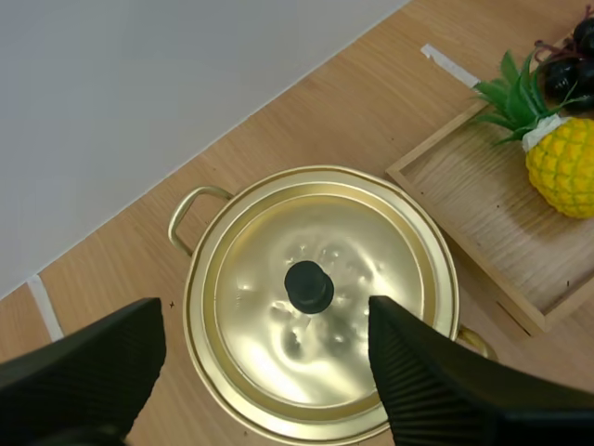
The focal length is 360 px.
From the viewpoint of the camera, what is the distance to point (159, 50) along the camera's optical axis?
0.264 metres

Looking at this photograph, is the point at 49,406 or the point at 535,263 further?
the point at 535,263

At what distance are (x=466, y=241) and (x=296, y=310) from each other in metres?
0.139

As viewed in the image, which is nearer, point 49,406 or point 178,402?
point 49,406

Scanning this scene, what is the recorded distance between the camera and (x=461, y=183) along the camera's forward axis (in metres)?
0.297

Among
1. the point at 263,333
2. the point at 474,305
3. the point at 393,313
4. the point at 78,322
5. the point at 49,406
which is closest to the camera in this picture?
the point at 49,406

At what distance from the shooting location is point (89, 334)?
0.085 metres

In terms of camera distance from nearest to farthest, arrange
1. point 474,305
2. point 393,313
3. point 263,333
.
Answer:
point 393,313
point 263,333
point 474,305

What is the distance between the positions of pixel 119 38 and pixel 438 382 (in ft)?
0.903

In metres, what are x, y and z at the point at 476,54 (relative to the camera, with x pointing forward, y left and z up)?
(0.348, -0.169, 0.162)

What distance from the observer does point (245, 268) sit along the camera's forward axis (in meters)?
0.242

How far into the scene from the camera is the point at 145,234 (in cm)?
35.0

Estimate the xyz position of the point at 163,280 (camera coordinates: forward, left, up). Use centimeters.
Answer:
(32.9, 12.8, -5.5)

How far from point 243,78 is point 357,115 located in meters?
0.114

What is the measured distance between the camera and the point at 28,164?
0.878 feet

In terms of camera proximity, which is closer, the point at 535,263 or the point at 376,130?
the point at 535,263

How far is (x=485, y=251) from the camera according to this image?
275 mm

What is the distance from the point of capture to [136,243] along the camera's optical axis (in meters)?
0.348

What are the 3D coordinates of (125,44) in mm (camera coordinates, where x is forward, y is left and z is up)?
(245, 122, 121)

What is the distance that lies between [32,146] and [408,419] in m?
0.300

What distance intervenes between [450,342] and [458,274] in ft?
0.720

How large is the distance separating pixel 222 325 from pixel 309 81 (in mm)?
263

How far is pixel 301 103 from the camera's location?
0.368 meters
